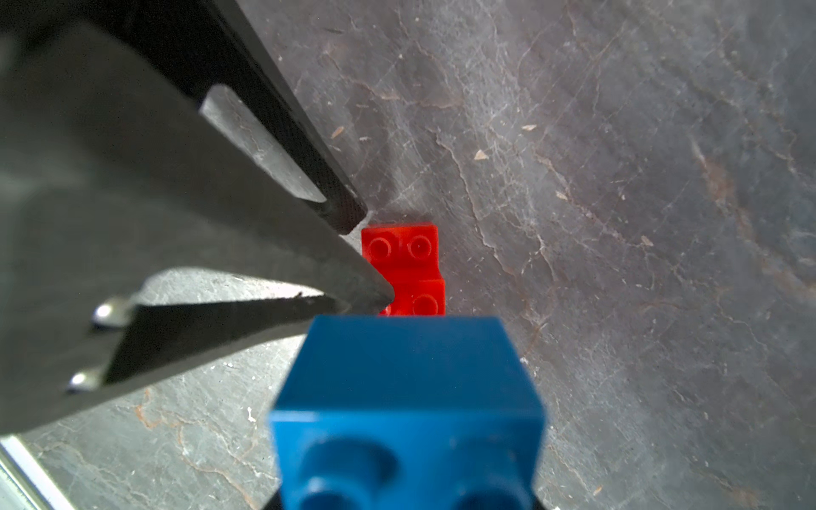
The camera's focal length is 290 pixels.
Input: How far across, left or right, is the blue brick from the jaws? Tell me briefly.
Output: 3 mm right, approximately.
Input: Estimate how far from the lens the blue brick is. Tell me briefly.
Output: Depth: 37 mm.
